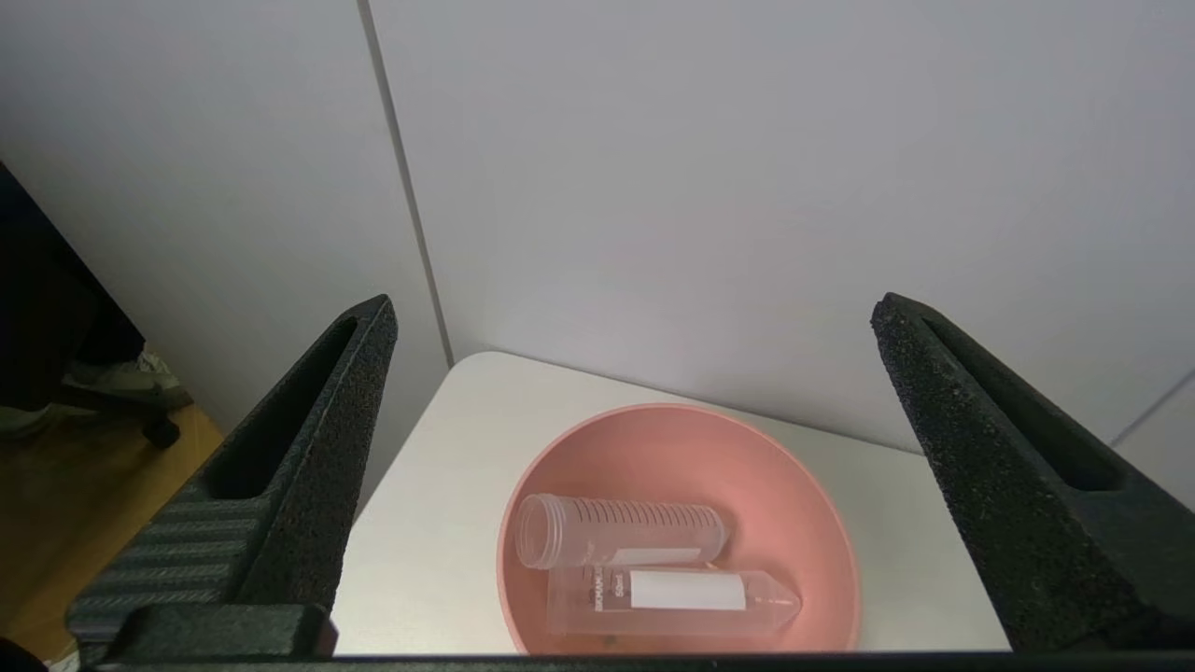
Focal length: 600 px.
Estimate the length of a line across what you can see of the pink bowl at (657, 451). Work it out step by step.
Actual span ≈ 14.7 cm
Edge pixels: (501, 531), (841, 526)
Span in the image = √((841 − 501)² + (531 − 526)²) = 340 px
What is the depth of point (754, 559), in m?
0.300
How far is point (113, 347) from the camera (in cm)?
109.8
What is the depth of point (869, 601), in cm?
31.7
